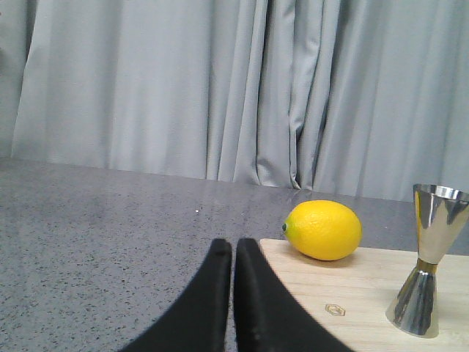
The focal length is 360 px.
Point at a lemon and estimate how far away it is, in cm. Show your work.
Pixel: (322, 229)
Edges: (283, 230), (362, 230)
Apparent span = 362 − 283 = 79 px
True span ≈ 8.6 cm
Distance from the camera = focal length × true span ÷ apparent span = 360 × 8.6 ÷ 79 = 39.2 cm
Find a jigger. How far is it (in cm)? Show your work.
Pixel: (430, 260)
Edges: (412, 334), (444, 186)
Apparent span = √((444 − 412)² + (334 − 186)²) = 151 px
True span ≈ 12.4 cm
Distance from the camera = focal length × true span ÷ apparent span = 360 × 12.4 ÷ 151 = 29.6 cm
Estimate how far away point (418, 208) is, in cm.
29.3
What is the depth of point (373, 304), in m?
0.33
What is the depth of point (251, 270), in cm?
9.2
